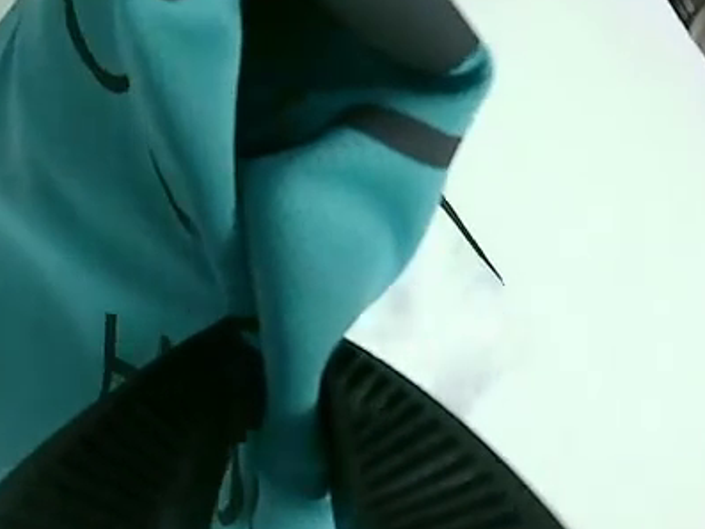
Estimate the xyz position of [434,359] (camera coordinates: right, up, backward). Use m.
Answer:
(0.036, -0.042, -0.362)

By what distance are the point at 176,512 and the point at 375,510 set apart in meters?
0.023

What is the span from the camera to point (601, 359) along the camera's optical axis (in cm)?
44.2

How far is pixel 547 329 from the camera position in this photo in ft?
1.380

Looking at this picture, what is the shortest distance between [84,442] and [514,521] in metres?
0.053

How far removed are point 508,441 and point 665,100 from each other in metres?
0.208

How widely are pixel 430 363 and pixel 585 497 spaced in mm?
148

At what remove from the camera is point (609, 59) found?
428 millimetres

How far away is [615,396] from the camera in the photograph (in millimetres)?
451

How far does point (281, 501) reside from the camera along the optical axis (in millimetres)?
128

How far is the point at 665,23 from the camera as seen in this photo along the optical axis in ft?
1.466

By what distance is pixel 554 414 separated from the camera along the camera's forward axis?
1.405ft

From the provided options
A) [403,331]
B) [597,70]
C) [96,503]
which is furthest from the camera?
[597,70]

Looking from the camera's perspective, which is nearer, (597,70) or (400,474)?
(400,474)

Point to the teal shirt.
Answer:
(178, 194)

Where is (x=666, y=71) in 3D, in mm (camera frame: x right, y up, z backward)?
(175, 108, -451)

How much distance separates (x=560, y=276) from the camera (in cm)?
42.2

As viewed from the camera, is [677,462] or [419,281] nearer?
[419,281]
